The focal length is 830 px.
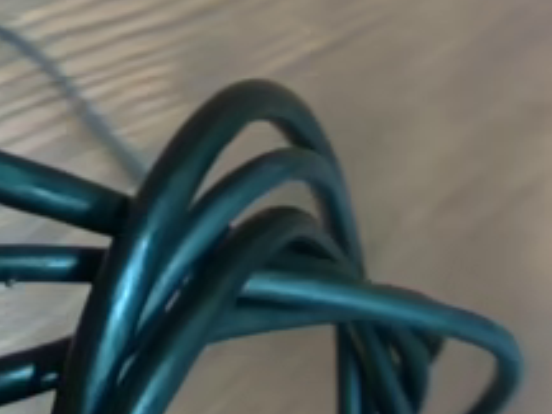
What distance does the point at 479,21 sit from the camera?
1.600ft

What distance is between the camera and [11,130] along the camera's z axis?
1.022 ft

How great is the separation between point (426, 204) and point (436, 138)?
3.6 centimetres

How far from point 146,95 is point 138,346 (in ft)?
0.924

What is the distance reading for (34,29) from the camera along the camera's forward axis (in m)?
0.322

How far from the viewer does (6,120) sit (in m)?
0.311

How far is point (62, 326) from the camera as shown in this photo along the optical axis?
0.317 metres

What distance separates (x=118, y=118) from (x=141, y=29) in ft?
0.137

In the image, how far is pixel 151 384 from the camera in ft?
0.252

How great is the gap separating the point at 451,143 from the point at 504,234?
0.193 feet

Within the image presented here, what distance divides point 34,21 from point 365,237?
190 mm

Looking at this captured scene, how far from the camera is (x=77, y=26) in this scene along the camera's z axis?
334 millimetres

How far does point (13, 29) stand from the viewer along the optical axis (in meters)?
0.317

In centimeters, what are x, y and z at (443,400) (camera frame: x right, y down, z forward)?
(7.9, 9.6, 44.0)

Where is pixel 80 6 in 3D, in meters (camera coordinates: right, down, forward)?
(-0.081, -0.084, 0.336)

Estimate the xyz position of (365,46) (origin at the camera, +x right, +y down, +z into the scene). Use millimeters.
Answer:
(41, -80, 434)

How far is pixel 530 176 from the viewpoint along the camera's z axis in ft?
1.639
